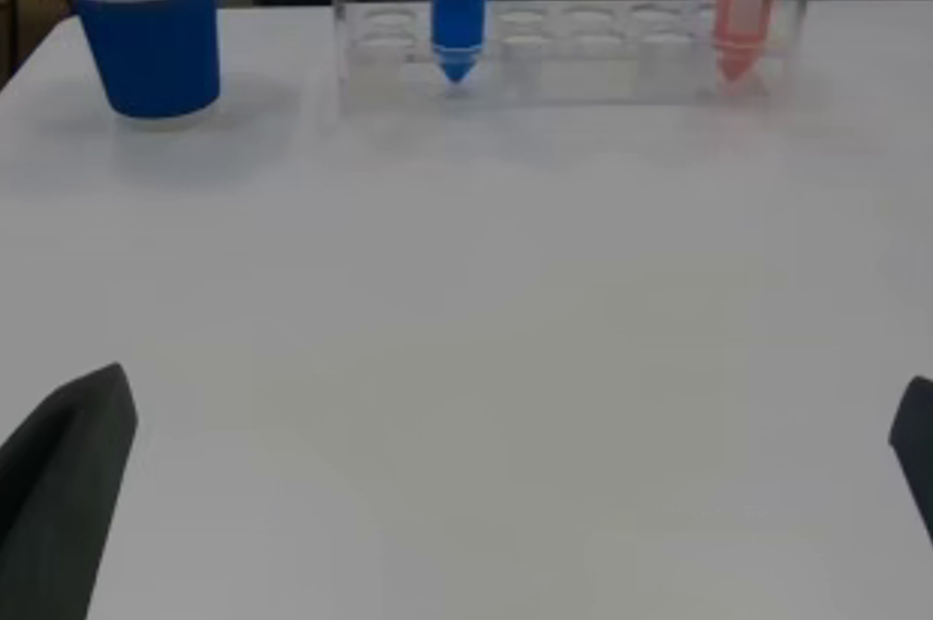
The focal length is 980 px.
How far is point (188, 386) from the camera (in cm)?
35.0
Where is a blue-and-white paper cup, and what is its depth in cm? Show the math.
Pixel: (154, 49)
Edges: (78, 16), (214, 12)
Size in pixels = sqrt((214 - 78)^2 + (16 - 12)^2) = 136 px
Physical size: about 6.4 cm
Distance = focal length * physical size / size in pixels = 980 * 6.4 / 136 = 46.1 cm
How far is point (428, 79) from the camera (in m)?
0.539
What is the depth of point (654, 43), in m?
0.518
